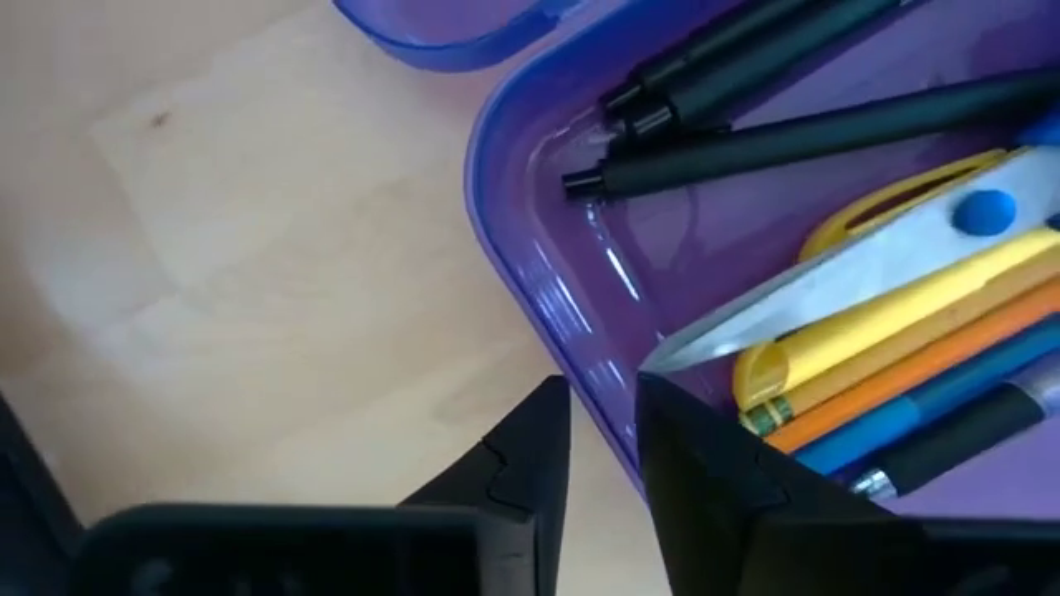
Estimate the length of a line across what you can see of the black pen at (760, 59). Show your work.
Real size: about 1.0 cm
Endpoints: (752, 44), (773, 82)
Size in the image = sqrt((773 - 752)^2 + (82 - 44)^2) = 43 px
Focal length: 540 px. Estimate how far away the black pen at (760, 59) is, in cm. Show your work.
Distance from the camera = focal length * real size / size in the image = 540 * 1.0 / 43 = 12.6 cm
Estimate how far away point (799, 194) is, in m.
0.138
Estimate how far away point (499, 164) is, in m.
0.130
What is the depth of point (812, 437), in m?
0.126
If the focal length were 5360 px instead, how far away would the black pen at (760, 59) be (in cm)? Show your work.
Distance from the camera = focal length * real size / size in the image = 5360 * 1.0 / 43 = 124.7 cm
